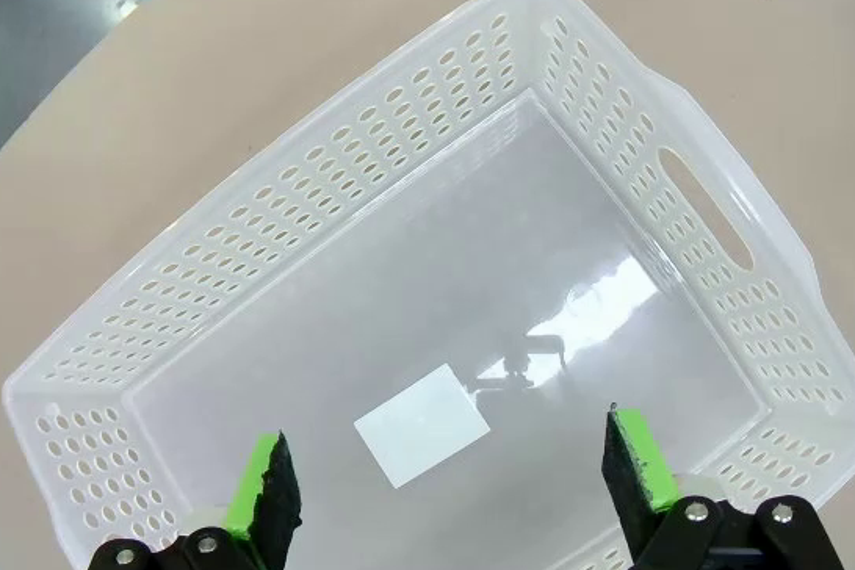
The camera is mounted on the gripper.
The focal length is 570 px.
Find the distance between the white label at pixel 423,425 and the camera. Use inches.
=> 9.4 in
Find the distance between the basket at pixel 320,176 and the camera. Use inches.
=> 8.4 in
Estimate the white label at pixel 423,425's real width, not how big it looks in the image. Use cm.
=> 3.6 cm
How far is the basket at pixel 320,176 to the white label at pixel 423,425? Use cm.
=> 11.3 cm
